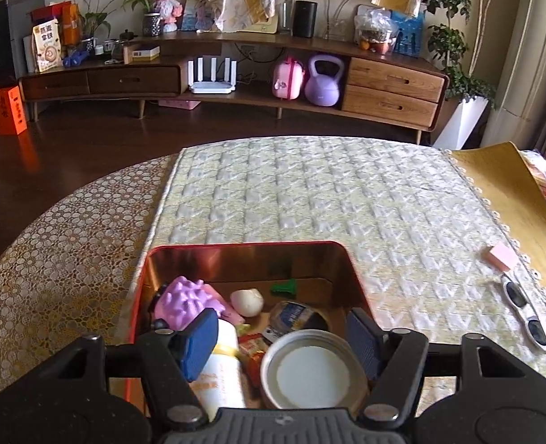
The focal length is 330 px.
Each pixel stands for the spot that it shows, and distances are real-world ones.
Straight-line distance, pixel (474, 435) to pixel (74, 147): 1.9 m.
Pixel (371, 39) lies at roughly 1.5 m from the camera.
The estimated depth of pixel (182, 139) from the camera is 1.6 m.
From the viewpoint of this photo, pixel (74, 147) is 1.5 m away.
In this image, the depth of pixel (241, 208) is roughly 0.4 m.
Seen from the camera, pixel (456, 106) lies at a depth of 1.5 m.
